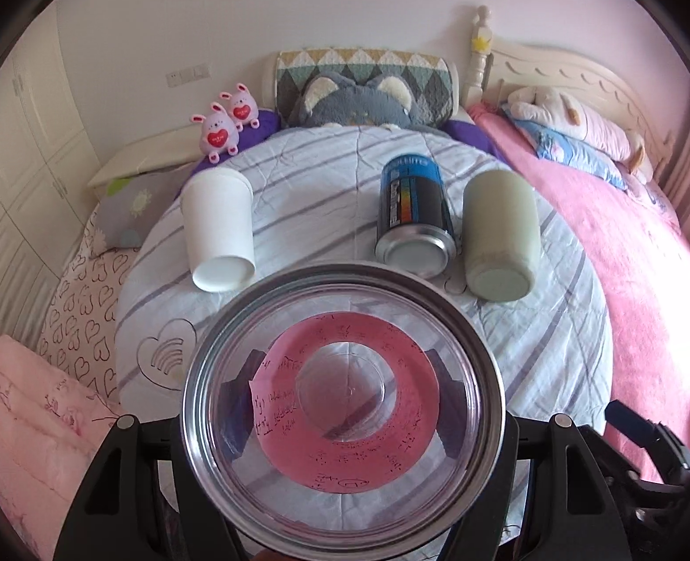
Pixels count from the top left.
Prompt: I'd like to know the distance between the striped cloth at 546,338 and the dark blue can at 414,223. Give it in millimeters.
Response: The distance is about 153 millimeters.

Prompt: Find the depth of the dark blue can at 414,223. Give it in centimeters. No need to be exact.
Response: Depth: 18 centimeters.

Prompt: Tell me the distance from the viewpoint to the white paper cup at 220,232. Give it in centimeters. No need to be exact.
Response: 19 centimeters.

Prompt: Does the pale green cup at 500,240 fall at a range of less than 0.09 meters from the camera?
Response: no

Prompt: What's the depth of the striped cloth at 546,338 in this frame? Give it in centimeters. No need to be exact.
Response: Depth: 18 centimeters.

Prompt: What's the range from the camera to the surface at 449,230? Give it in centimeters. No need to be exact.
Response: It's 19 centimeters away.

